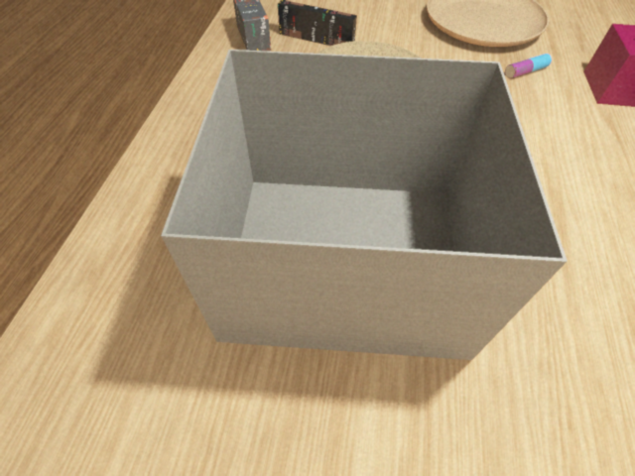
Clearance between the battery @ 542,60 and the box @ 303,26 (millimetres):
215 mm
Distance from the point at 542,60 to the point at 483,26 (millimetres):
124 mm
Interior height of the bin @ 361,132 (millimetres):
149 mm
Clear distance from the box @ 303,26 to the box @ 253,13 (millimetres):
23 mm
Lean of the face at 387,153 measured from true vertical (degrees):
0°
